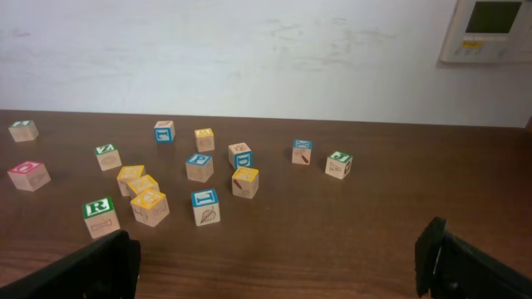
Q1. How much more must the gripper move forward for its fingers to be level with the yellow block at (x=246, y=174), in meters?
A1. Close to 0.255 m.

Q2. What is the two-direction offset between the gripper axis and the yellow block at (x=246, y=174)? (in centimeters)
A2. Shift 2.6 cm left and 11.7 cm down.

